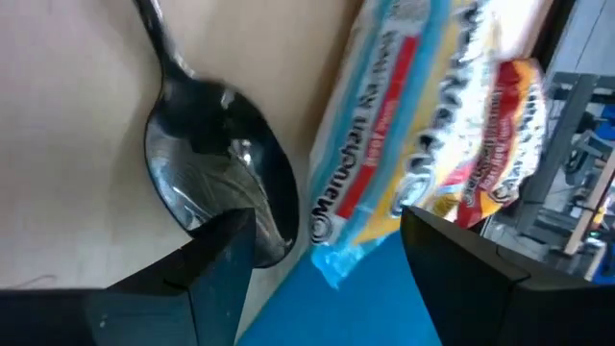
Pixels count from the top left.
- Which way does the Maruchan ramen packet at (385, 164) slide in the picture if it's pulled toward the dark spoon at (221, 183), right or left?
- left
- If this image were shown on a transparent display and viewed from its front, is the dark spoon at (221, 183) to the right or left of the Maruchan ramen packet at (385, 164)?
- left
